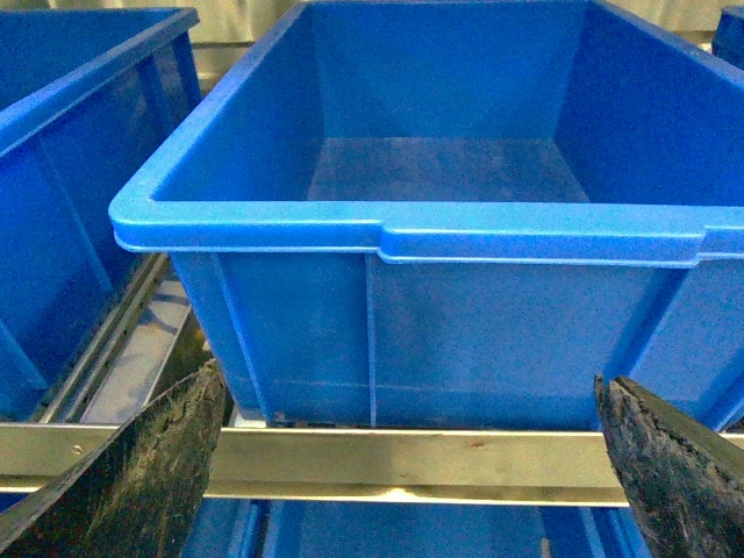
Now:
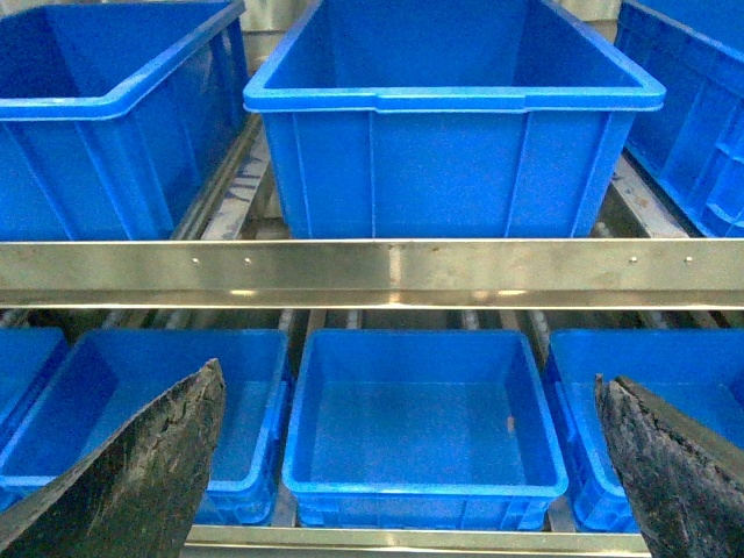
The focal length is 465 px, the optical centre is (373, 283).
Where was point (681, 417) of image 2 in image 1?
on the gripper
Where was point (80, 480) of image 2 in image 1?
on the gripper
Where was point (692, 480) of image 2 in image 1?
on the gripper
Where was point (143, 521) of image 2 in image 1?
on the gripper
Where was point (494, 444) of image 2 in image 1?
hidden
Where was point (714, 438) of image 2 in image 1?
on the gripper
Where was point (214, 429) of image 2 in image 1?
on the gripper
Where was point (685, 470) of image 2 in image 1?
on the gripper
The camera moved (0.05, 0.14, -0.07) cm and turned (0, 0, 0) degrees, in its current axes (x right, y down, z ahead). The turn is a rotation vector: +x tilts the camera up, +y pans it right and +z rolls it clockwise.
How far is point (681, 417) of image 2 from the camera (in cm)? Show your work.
In image 1: it moves with the camera, so can't triangulate
Estimated depth: about 8.1 cm
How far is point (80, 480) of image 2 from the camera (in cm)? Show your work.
In image 1: it moves with the camera, so can't triangulate
Estimated depth: about 6.7 cm
